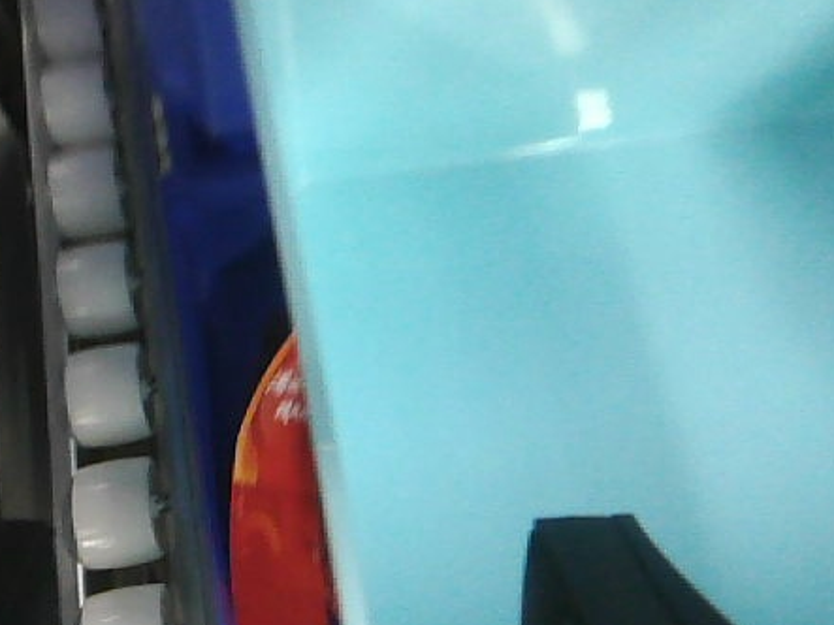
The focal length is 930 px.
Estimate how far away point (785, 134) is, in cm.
30.7
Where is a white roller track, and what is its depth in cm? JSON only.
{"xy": [104, 411], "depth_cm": 29.3}
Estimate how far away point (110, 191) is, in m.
0.327
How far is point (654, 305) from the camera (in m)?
0.290
